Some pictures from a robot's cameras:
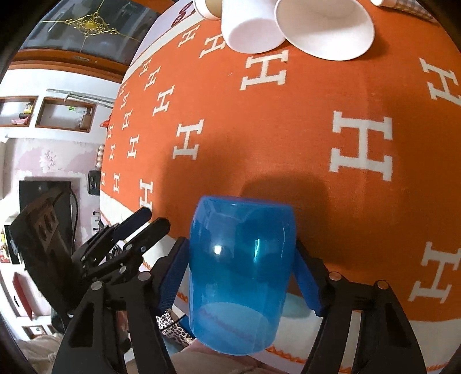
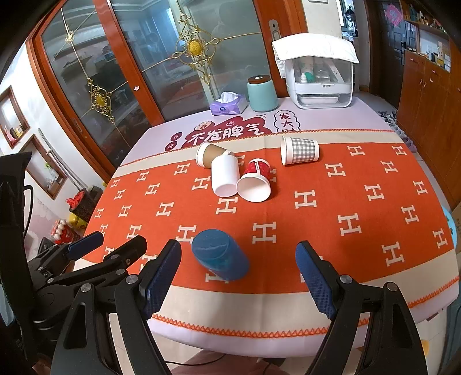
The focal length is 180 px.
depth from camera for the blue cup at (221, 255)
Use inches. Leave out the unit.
9.0
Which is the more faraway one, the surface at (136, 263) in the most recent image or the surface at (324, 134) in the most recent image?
surface at (324, 134) in the most recent image
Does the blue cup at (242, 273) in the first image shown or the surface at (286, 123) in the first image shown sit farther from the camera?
surface at (286, 123) in the first image shown
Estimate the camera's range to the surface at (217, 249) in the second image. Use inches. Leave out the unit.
9.1
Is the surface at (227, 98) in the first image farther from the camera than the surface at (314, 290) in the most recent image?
yes
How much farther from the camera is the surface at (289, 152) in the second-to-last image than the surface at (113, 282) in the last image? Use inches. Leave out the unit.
1.8
